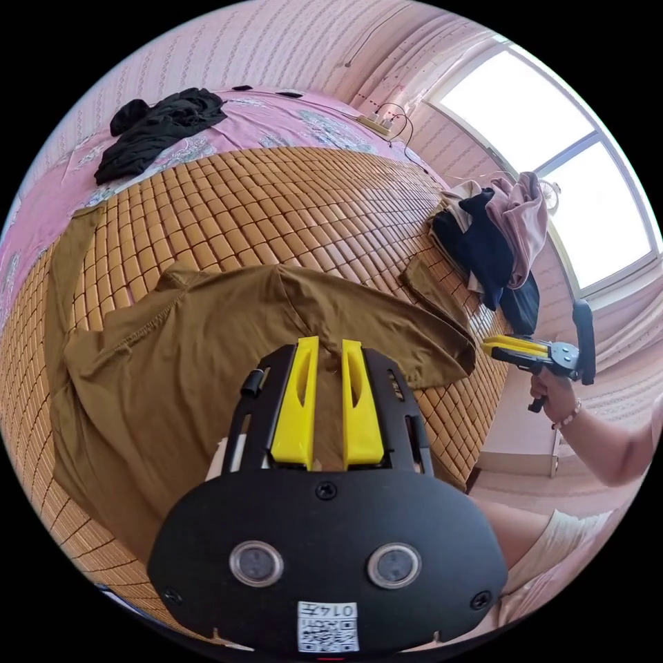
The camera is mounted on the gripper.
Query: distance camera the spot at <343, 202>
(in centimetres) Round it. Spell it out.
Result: forty centimetres
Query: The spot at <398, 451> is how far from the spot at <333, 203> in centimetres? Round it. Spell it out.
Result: forty-seven centimetres
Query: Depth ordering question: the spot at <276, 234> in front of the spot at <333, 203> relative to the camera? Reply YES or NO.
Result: YES
